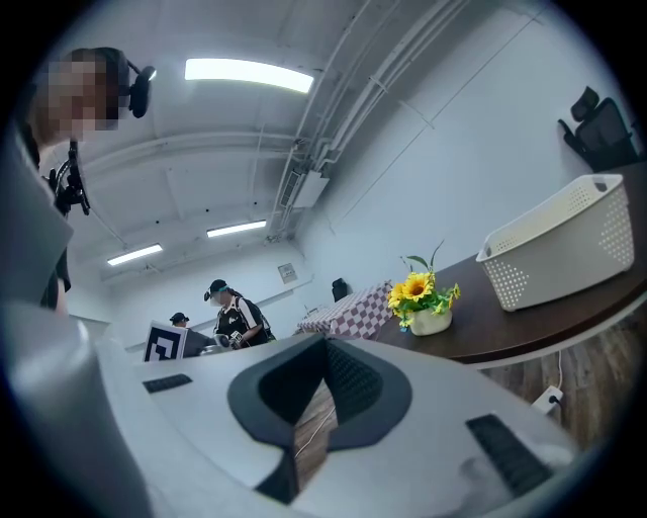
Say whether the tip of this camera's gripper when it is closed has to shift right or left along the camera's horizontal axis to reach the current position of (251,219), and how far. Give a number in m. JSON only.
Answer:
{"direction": "left", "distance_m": 1.747}

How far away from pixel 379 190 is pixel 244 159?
7.601ft

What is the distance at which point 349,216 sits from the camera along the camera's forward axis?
9.340ft

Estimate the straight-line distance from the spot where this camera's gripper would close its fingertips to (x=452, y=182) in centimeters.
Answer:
215.4

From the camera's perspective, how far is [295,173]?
7.707 ft

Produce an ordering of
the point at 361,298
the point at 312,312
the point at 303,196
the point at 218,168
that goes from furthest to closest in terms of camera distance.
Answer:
the point at 312,312 > the point at 303,196 > the point at 218,168 > the point at 361,298

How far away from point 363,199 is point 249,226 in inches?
88.71

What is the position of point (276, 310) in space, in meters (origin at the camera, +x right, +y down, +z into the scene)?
(-1.289, 1.464, 3.803)

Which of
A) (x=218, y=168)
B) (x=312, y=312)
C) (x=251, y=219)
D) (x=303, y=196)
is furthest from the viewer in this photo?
(x=312, y=312)

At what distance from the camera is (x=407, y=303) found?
0.350 m

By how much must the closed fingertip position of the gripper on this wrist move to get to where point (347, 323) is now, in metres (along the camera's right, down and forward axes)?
(0.207, 0.568, 1.200)

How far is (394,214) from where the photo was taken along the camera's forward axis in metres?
2.119

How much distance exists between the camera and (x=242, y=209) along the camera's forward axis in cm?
314.1

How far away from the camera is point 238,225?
2.706m

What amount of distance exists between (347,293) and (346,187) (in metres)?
2.318

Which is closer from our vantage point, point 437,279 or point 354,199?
point 437,279

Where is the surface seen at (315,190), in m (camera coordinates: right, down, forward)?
(-0.184, -1.278, 2.897)

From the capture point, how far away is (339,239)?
326.1 cm

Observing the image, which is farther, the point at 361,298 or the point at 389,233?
the point at 389,233

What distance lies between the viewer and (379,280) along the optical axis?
267.2cm

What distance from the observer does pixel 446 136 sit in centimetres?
122.1

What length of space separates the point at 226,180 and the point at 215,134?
93.9cm

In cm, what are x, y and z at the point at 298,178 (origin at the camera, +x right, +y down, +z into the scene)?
(-45.2, -130.7, 243.1)

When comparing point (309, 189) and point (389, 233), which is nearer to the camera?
point (389, 233)

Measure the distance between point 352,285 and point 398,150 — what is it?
2682mm

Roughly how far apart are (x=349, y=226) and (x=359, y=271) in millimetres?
935

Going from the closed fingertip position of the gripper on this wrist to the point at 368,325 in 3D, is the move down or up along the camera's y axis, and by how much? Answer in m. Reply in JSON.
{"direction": "down", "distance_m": 0.634}
